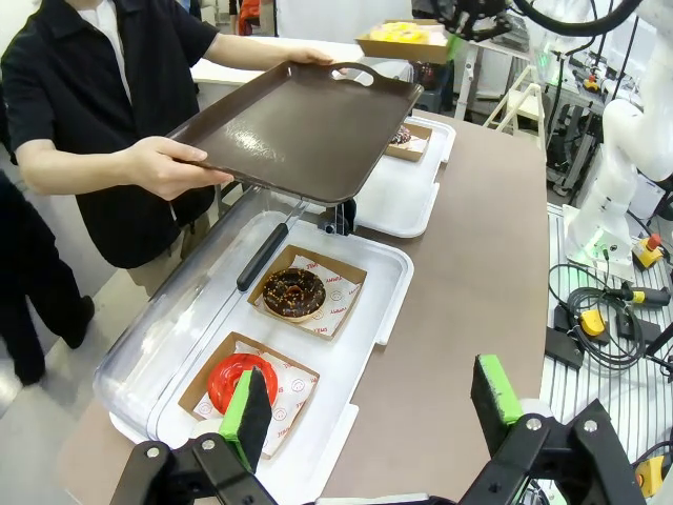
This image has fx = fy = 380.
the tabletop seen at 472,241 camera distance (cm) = 69
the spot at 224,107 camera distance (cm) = 56
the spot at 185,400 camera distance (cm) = 45
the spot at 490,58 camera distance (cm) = 271
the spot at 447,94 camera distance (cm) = 266
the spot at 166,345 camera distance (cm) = 50
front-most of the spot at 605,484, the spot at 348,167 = spot at 605,484
